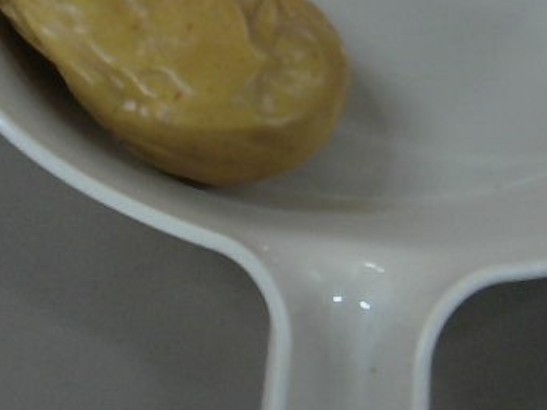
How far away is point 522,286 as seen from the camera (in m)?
0.204

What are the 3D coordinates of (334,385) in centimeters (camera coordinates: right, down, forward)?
(1.2, 3.6, 15.2)

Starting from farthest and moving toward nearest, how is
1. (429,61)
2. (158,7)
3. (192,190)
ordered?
(429,61), (192,190), (158,7)

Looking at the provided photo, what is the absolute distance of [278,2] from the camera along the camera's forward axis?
15.8 centimetres

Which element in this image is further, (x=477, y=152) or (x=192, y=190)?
(x=477, y=152)

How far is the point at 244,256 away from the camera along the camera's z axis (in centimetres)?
15.9

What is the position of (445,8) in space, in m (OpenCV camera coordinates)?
(0.047, -0.053, 0.200)

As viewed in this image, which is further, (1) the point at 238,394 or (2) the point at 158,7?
(1) the point at 238,394

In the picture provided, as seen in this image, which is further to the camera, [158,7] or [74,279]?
[74,279]

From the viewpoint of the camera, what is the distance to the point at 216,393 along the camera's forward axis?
20.3 centimetres

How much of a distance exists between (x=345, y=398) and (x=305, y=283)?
24 mm

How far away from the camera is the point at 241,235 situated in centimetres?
16.4

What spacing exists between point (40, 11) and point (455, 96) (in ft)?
0.360

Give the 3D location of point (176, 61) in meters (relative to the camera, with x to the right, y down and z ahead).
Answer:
(-0.020, -0.030, 0.152)

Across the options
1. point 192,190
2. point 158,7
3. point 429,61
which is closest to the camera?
point 158,7

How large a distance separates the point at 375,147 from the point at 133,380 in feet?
0.299

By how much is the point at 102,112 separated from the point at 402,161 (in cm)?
8.3

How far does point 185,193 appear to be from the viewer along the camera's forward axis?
6.67 inches

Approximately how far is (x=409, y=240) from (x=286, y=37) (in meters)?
0.055

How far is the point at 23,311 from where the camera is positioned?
7.98 inches

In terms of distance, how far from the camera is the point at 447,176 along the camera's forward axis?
7.88 inches

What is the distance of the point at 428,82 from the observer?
0.658 ft
